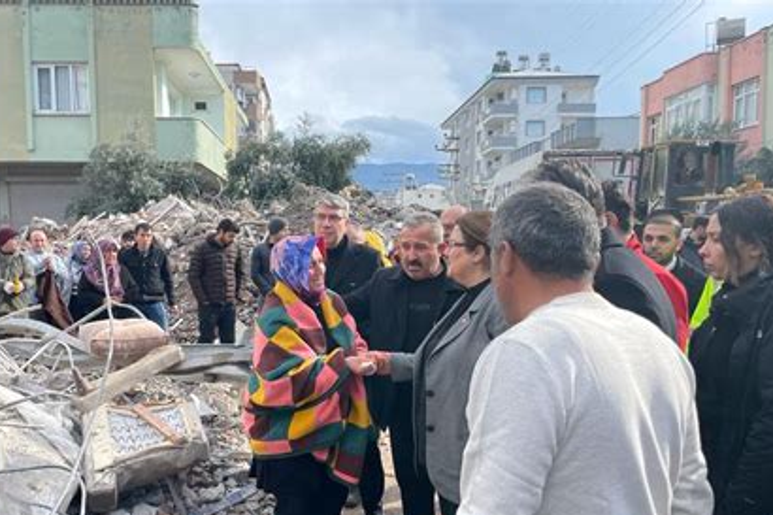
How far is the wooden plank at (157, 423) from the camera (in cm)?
479.5
